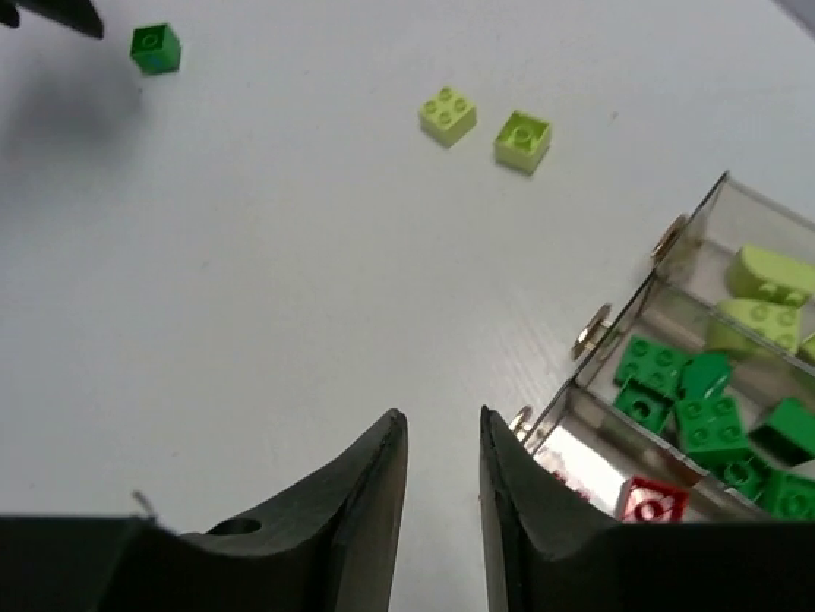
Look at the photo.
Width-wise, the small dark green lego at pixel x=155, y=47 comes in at 4.2 cm.
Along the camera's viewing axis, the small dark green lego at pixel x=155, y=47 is 48.9 cm out.
